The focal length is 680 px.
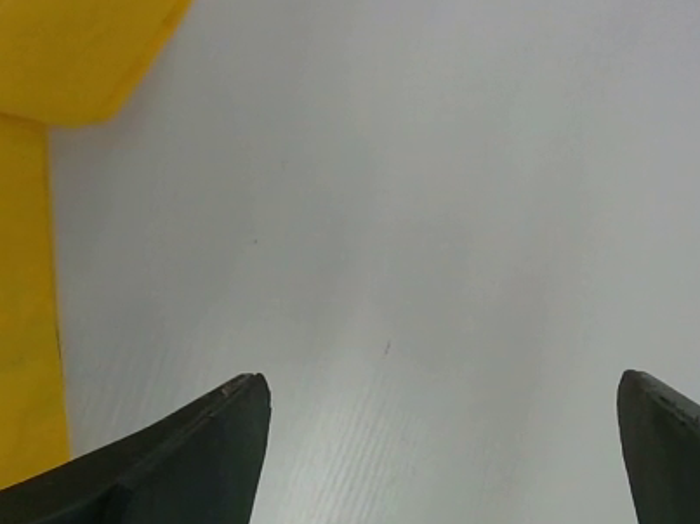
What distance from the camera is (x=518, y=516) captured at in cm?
37.0

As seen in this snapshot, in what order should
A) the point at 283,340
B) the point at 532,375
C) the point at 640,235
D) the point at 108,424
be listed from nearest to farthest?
the point at 108,424 < the point at 283,340 < the point at 532,375 < the point at 640,235

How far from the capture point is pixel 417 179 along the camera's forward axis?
1.168 ft

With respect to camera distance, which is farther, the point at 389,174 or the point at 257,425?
the point at 389,174

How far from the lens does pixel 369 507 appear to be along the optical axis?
0.339 metres

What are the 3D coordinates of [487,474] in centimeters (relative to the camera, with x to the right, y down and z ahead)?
(7.6, 11.8, 36.4)

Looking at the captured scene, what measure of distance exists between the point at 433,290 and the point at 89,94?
0.598ft

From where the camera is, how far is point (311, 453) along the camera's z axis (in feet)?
1.080

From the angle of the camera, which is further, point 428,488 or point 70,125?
point 428,488

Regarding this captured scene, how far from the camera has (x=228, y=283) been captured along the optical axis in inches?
12.56

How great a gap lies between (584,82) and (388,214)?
15.6cm

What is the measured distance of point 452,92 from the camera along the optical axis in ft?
1.201

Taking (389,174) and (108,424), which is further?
(389,174)

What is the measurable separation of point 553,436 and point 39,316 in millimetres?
272

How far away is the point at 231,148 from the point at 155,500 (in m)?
0.244

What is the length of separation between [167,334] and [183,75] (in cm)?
11.5

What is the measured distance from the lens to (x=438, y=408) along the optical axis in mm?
355

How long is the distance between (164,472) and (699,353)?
42.1 centimetres

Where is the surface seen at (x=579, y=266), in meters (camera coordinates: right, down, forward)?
(0.137, 0.003, 0.393)

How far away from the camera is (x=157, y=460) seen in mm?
98

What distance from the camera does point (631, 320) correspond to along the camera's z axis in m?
0.406

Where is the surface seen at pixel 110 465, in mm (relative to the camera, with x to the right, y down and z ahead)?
(-33, 28, 96)

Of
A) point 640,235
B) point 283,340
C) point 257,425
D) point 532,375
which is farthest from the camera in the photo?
point 640,235
